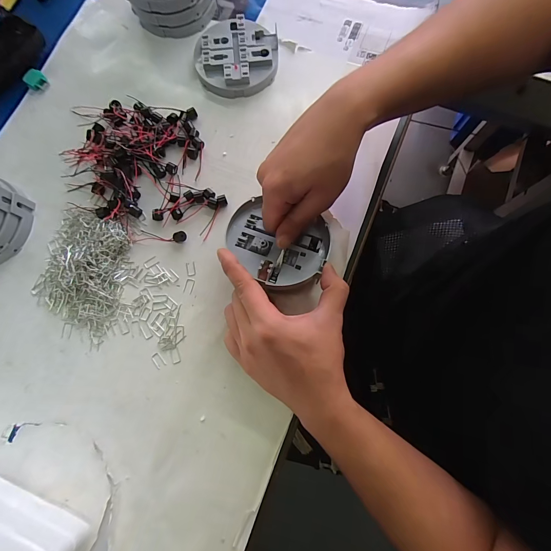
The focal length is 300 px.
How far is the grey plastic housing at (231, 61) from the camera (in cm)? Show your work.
Edge pixels: (193, 56), (278, 56)
Actual size ≈ 10.5 cm
Size in pixels = 278 − 193 = 85 px
Distance = focal length × actual size / size in pixels = 300 × 10.5 / 85 = 37.1 cm
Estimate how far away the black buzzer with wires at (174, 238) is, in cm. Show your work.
Edge pixels: (134, 238), (187, 237)
Actual size ≈ 5.8 cm
Size in pixels = √((187 − 134)² + (238 − 237)²) = 53 px
Distance = focal length × actual size / size in pixels = 300 × 5.8 / 53 = 32.8 cm
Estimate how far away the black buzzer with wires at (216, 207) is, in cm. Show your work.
Edge pixels: (224, 195), (200, 235)
Actual size ≈ 5.2 cm
Size in pixels = √((224 − 200)² + (235 − 195)²) = 47 px
Distance = focal length × actual size / size in pixels = 300 × 5.2 / 47 = 33.2 cm
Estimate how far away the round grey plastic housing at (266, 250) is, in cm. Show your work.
Edge pixels: (225, 243), (330, 243)
Actual size ≈ 10.5 cm
Size in pixels = 330 − 225 = 105 px
Distance = focal length × actual size / size in pixels = 300 × 10.5 / 105 = 30.0 cm
